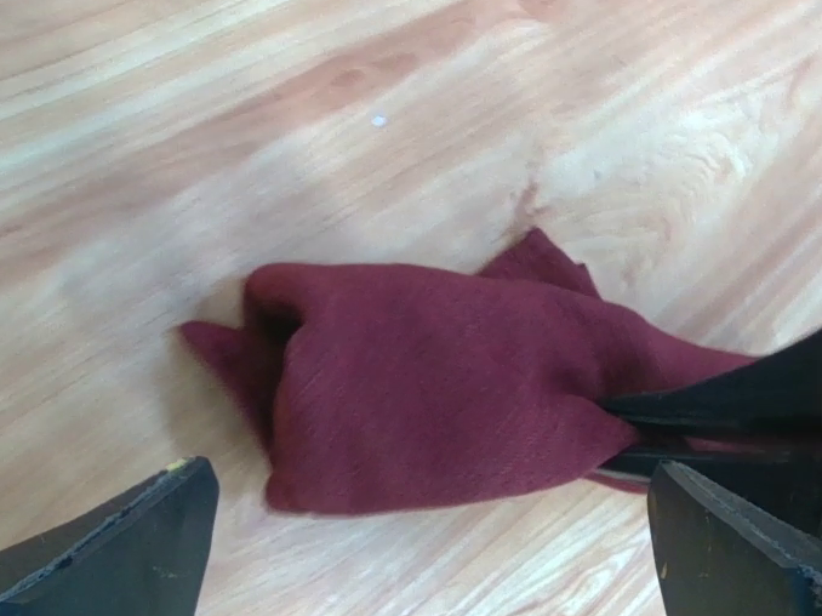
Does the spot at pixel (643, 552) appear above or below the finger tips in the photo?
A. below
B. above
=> A
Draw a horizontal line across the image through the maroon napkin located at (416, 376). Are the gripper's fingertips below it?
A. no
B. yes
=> B
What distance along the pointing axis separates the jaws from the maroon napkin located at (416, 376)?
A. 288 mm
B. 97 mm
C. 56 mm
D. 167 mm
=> C
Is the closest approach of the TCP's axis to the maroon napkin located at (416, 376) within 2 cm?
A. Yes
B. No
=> B
